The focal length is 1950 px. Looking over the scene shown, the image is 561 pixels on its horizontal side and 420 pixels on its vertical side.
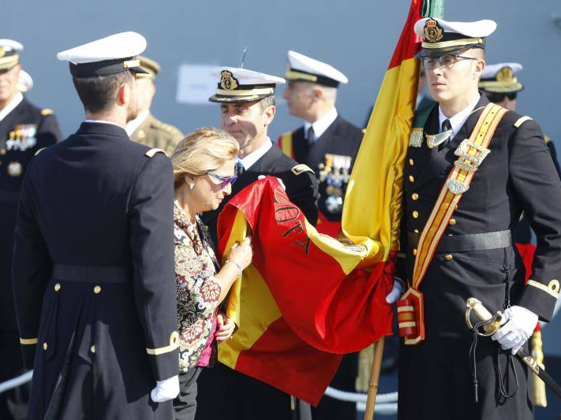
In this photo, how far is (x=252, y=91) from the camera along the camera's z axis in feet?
29.7

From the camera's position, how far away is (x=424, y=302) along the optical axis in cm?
774

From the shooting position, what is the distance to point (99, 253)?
6.57m

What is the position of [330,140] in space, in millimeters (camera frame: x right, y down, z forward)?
(310, -433, 12178)

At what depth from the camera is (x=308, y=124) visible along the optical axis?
12.4 metres

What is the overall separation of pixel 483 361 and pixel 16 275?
71.0 inches

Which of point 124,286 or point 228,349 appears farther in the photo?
point 228,349

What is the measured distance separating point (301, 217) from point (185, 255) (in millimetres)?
1276

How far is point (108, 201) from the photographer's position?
649 cm

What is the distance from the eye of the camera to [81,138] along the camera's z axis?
6731mm

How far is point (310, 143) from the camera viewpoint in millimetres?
12241

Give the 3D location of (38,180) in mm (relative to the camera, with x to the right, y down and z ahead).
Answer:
(-847, -102, 6829)

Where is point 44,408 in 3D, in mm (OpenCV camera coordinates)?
(-821, 692, 6794)

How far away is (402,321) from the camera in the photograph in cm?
783

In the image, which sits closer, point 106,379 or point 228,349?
point 106,379

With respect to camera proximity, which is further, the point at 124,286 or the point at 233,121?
the point at 233,121

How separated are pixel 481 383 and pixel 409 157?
1.06 m

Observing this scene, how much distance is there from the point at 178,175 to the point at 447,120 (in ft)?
3.73

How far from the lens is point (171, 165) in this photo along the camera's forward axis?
6.70m

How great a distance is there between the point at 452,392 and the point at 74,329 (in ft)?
5.69

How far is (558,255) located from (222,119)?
2.33 m
